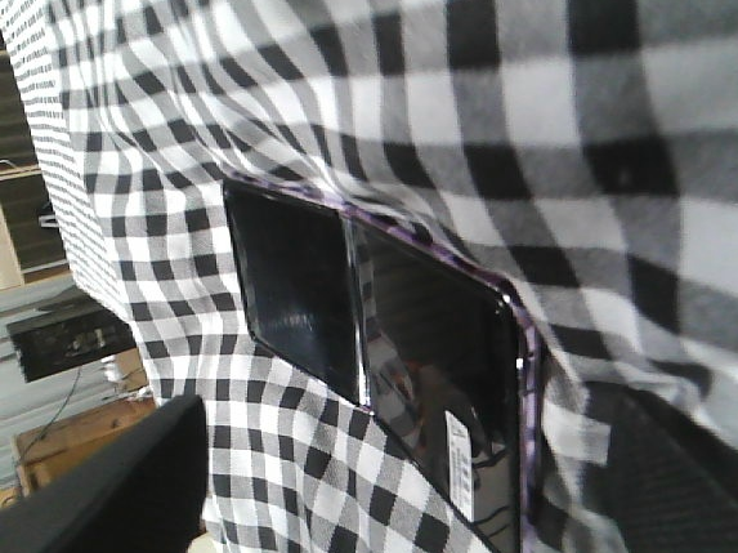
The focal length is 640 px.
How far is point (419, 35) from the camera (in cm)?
10.3
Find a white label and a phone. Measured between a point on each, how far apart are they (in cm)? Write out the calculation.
White label: at (459, 444), depth ≈ 16.6 cm
Phone: at (421, 337), depth ≈ 17.5 cm
Gap in the image plane ≈ 2.9 cm
Depth gap = 17.5 − 16.6 = 0.9 cm
Total distance = √(gap in the image plane² + depth gap²) = √(2.9² + 0.9²) = 3.0 cm
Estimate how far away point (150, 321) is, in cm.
31.7
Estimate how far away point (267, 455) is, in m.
0.283
